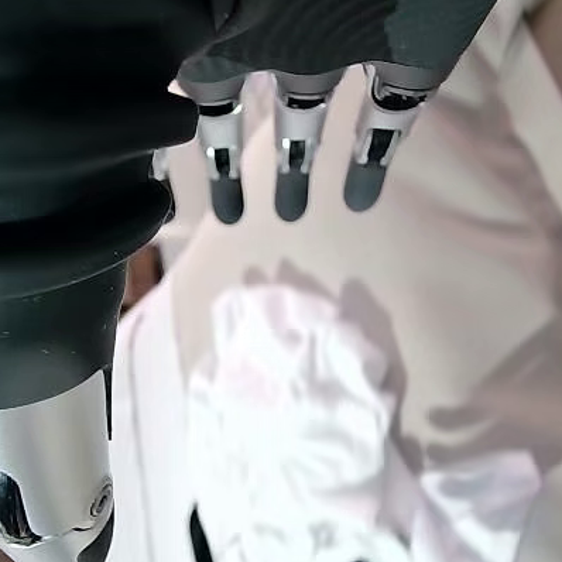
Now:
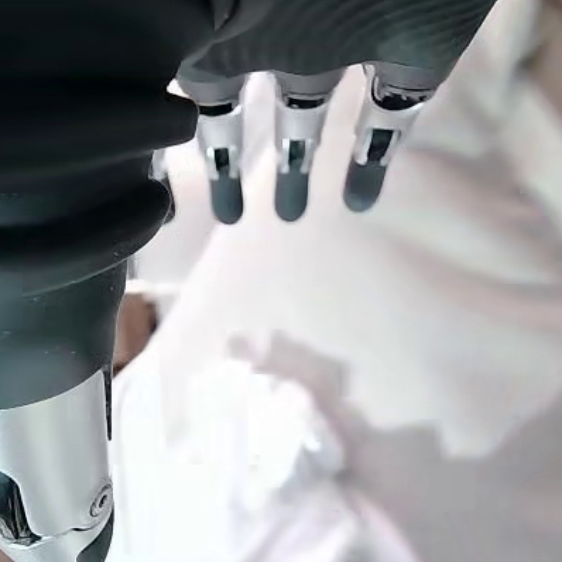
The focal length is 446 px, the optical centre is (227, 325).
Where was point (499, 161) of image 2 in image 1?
[497, 109]
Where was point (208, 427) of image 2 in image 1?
[225, 349]
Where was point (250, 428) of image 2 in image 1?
[263, 349]
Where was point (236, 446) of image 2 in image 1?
[251, 365]
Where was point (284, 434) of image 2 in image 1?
[293, 353]
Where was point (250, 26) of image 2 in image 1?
on the gripper
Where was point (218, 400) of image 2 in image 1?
[234, 326]
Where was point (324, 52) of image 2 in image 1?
on the gripper
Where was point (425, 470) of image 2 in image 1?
[412, 381]
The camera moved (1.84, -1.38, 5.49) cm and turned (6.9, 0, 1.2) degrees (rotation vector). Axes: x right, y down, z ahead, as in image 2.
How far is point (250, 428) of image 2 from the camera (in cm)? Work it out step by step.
Match in image 1: (263, 349)
Lens distortion: small
Without the rotation = (263, 349) rotated by (-6.9, 0, -1.2) degrees = (265, 403)
Shift in y = 403 - 428 = -25 px
Pixels from centre = 403 - 325 = 78 px
Depth = (focal length * move down - pixels from centre * move ahead) / shift = (446 * (-1.38) - 78 * 5.49) / (-25) = (-615.48 - 428.22) / (-25) = -1043.7 / (-25) = 41.7 cm
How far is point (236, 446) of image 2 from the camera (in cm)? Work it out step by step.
Match in image 1: (251, 365)
Lens distortion: small
Without the rotation = (251, 365) rotated by (-6.9, 0, -1.2) degrees = (253, 419)
Shift in y = 419 - 446 = -27 px
Pixels from centre = 419 - 325 = 94 px
Depth = (focal length * move down - pixels from centre * move ahead) / shift = (446 * (-1.38) - 94 * 5.49) / (-27) = (-615.48 - 516.06) / (-27) = -1131.54 / (-27) = 41.9 cm
